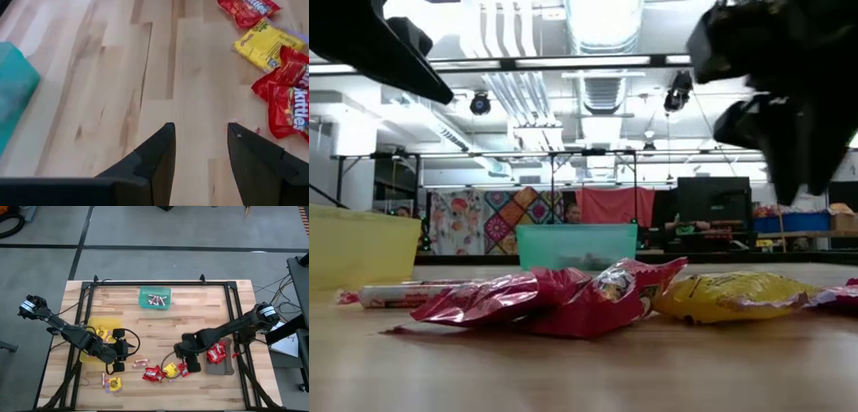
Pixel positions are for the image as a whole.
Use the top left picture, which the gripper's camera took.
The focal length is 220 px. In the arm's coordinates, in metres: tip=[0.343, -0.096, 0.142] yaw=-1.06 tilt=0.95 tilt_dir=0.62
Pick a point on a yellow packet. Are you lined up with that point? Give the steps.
Yellow packet: pixel (266, 43)
Going straight down, the gripper lands at: (213, 188)
Offset right in the picture ~ 0.085 m
Offset up in the picture ~ 0.170 m
Picture right, in the arm's axes = (cos(yaw), sin(yaw)) = (cos(-1.06), sin(-1.06)) = (0.489, -0.872)
Picture up, in the arm's axes = (-sin(yaw), cos(yaw)) = (0.872, 0.489)
Move = offset right * picture right + offset up * picture up = 0.085 * (0.489, -0.872) + 0.170 * (0.872, 0.489) = (0.190, 0.009) m
New position = tip + move = (0.343, -0.096) + (0.190, 0.009) = (0.533, -0.087) m
Distance to move = sqrt(0.190**2 + 0.009**2) = 0.190 m
Lined up (within 0.02 m)? 0.190 >= 0.02, so no
